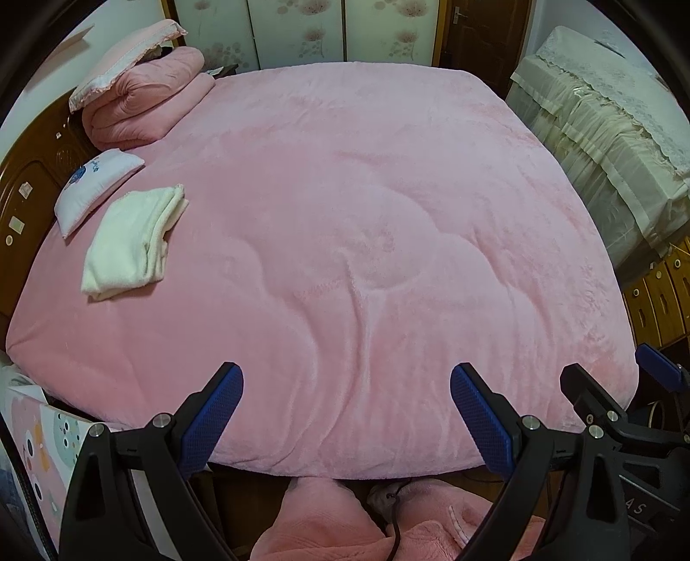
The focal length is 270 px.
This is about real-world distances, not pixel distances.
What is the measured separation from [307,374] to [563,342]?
0.51 m

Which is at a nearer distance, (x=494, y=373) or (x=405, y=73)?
(x=494, y=373)

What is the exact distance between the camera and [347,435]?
0.36 m

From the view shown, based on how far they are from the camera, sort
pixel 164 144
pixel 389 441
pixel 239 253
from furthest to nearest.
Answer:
pixel 164 144 → pixel 239 253 → pixel 389 441

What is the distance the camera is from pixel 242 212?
0.56m

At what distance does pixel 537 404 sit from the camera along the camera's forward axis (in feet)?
1.18

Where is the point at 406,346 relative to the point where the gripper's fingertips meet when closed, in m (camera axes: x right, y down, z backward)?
(0.103, 0.053, -0.288)

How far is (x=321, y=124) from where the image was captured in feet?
2.40

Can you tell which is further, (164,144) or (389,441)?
(164,144)

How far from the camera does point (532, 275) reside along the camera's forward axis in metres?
0.47

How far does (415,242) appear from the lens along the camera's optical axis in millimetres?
508

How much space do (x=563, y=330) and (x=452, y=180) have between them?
0.44 metres

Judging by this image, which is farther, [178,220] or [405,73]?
[405,73]

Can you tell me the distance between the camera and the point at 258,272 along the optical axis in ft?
1.60

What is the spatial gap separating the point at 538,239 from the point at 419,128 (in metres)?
0.49

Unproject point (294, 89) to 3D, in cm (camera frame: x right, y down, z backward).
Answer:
(-20.9, -86.8, -89.8)

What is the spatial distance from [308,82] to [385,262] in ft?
3.39

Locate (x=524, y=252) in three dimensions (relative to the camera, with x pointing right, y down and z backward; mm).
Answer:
(404, -88, -494)

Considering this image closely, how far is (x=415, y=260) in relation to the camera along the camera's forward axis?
490 mm

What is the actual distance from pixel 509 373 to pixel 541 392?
0.09 metres

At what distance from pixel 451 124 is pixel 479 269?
23.39 inches

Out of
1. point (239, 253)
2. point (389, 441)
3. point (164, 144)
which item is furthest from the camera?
point (164, 144)

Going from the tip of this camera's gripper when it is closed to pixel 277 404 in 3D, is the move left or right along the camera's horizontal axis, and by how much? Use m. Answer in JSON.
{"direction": "left", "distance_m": 0.101}

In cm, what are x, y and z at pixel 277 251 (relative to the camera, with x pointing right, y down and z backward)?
(-12.8, -7.8, -50.9)

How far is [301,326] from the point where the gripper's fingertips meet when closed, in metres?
0.32

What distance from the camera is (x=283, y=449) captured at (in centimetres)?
35.7

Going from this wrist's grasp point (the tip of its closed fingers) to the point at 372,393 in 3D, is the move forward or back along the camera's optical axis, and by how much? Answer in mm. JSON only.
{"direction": "forward", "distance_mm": 259}
